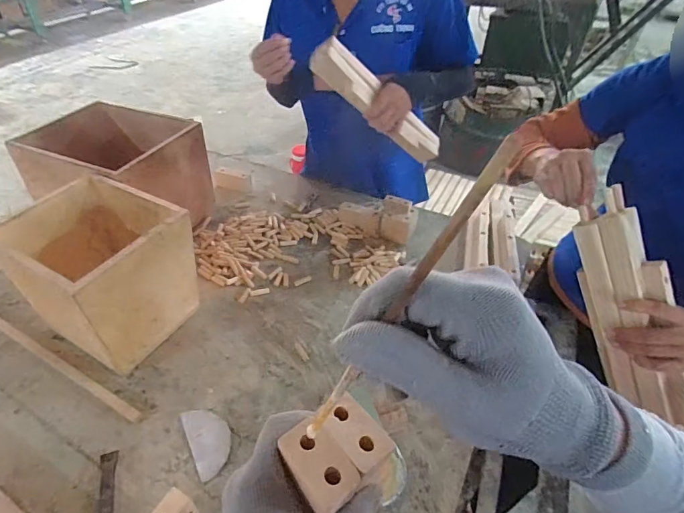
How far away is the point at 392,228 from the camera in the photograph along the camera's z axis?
996mm

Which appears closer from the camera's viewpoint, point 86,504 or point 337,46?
point 86,504

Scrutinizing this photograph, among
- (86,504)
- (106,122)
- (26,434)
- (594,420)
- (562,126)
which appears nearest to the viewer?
(594,420)

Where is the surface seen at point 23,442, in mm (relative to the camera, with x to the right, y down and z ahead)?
(-483, 282, 602)

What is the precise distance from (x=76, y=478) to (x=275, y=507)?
497 millimetres

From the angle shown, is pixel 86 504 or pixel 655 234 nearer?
pixel 86 504

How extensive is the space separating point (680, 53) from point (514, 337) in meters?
0.74

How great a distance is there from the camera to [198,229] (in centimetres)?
101.1

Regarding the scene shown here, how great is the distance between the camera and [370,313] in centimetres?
18.5

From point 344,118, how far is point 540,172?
53.7cm

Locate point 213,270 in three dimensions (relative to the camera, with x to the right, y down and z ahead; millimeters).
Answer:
(-282, 29, 904)

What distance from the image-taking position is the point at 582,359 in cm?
83.9

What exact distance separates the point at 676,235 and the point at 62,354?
3.564 ft

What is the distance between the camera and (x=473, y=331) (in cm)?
17.6

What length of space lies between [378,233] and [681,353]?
0.59m

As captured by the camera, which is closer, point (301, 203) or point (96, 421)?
point (96, 421)

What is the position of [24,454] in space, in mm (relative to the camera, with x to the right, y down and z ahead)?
(-471, 293, 588)

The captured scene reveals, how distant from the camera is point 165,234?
65.2 centimetres

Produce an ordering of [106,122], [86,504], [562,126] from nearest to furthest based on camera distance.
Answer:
1. [86,504]
2. [562,126]
3. [106,122]

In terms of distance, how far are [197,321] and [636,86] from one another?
2.853 feet

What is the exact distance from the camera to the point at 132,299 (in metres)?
0.64

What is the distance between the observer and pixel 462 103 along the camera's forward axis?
2685 millimetres

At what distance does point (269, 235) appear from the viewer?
100.7cm
